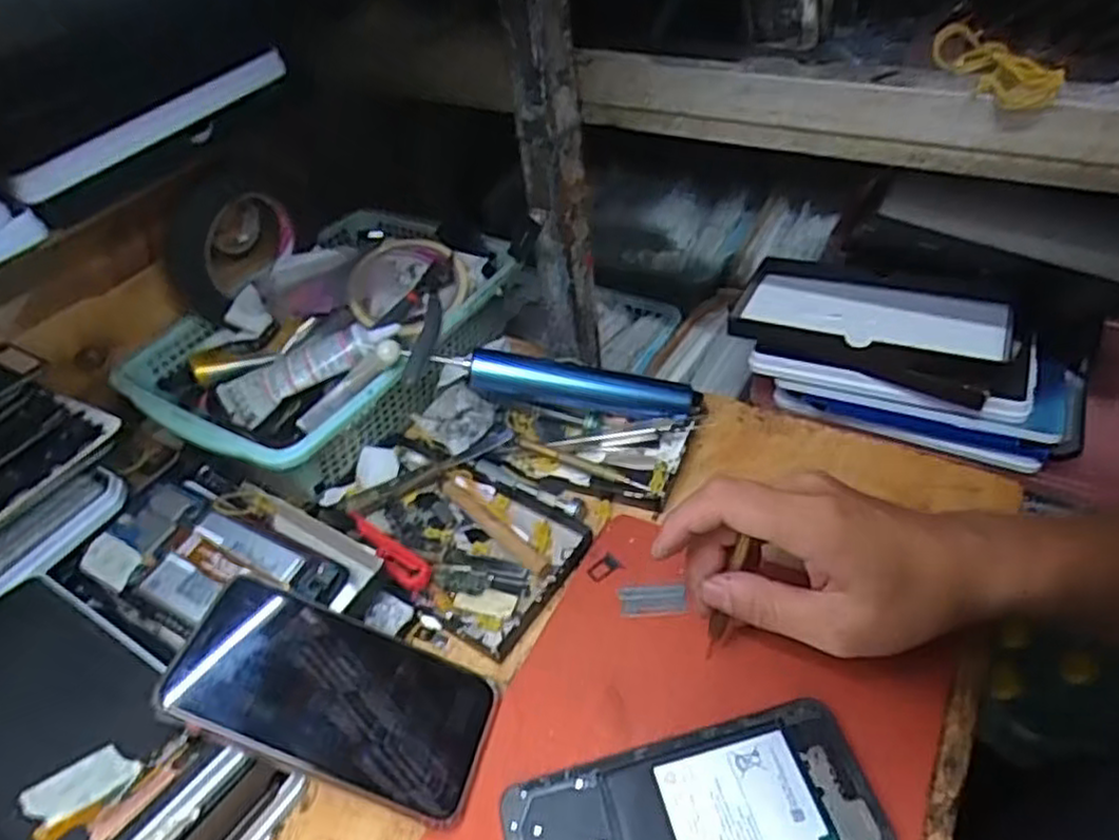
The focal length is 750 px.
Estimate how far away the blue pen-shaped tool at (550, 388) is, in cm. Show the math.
Opposite edges: (431, 359), (702, 407)
Real span parallel to the image plane ≈ 19.2 cm
Span in pixels = √((702 − 431)² + (407 − 359)²) = 275 px
Distance from the camera = focal length × real span / span in pixels = 750 × 19.2 / 275 = 52.4 cm
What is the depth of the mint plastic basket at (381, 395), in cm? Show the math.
Opposite edges: (199, 449), (486, 237)
Real span parallel to the image plane ≈ 27.4 cm
Span in pixels = √((486 − 199)² + (449 − 237)²) = 357 px
Distance from the camera = focal length × real span / span in pixels = 750 × 27.4 / 357 = 57.6 cm
